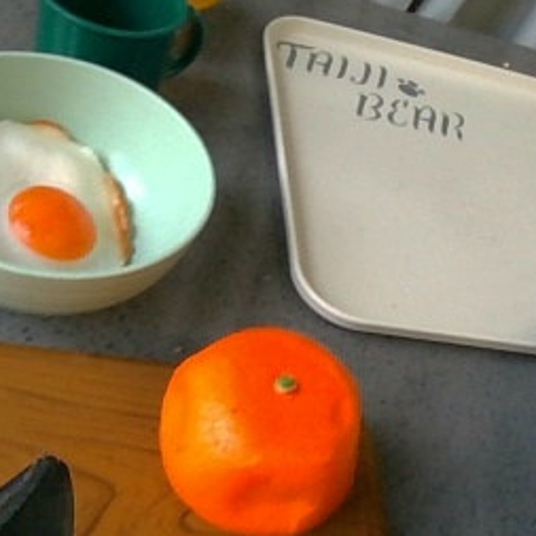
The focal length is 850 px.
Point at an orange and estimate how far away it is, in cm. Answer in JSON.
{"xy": [261, 414], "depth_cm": 27.6}
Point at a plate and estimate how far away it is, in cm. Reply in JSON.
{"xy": [479, 204], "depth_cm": 51.6}
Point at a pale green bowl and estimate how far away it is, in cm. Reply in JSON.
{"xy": [111, 113], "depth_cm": 39.1}
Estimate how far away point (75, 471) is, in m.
0.301
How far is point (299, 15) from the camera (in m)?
0.589
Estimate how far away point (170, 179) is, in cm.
38.1
